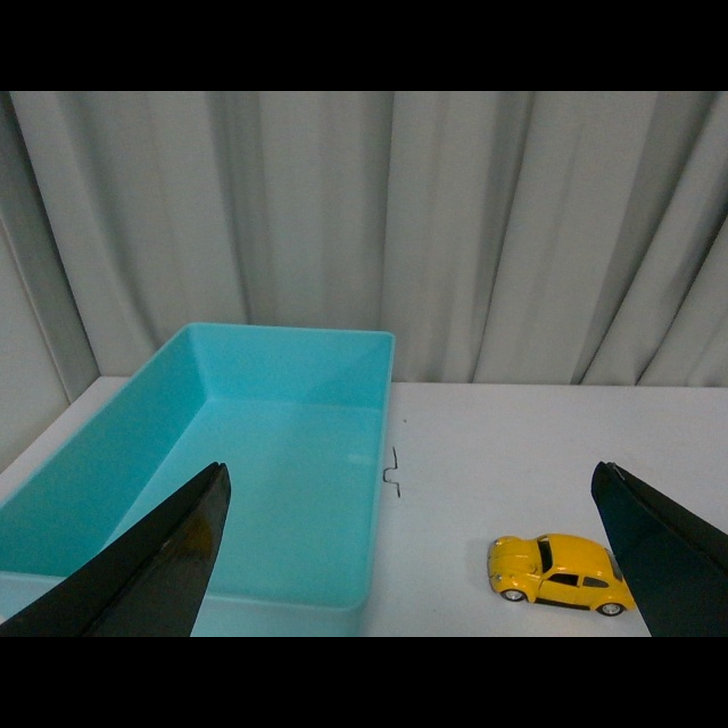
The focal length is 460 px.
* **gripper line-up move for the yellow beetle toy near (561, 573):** right by 5.2 inches, down by 8.6 inches
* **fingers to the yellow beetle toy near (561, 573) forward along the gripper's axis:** 5.1 inches
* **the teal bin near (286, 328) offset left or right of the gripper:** left by 3.7 inches
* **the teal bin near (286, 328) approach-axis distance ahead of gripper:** 15.2 inches
